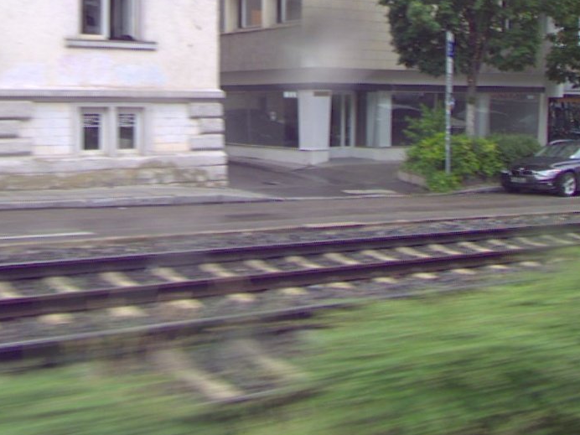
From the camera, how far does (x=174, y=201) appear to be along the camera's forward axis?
1616 centimetres

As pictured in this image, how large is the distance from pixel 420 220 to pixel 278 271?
5133mm

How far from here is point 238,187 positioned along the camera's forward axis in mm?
18742

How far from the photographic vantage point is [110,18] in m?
21.9

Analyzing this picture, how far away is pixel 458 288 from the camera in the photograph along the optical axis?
319 inches

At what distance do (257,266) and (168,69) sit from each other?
1016 centimetres

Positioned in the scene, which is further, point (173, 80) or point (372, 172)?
point (372, 172)

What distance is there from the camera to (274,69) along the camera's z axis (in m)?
27.7

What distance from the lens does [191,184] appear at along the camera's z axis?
707 inches

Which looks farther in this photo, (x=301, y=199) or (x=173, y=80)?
(x=173, y=80)

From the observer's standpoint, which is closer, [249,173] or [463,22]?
[249,173]

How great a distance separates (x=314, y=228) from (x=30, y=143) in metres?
7.79

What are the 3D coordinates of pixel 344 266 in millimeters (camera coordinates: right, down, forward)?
(562, 507, 9288)

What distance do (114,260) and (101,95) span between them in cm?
941

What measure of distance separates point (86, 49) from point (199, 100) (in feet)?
10.2

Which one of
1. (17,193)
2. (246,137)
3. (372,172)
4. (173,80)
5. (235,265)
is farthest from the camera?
(246,137)

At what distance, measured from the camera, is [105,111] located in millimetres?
17846

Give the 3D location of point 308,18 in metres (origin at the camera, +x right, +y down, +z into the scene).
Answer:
(0.54, -5.94, 25.60)

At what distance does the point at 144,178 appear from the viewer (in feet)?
60.7

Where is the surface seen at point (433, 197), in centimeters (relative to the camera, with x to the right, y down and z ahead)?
(305, -45, 1873)

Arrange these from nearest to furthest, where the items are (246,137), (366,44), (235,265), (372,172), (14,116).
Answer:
(235,265) → (14,116) → (372,172) → (366,44) → (246,137)

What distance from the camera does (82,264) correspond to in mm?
8867

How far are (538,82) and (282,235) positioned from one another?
25.7 meters
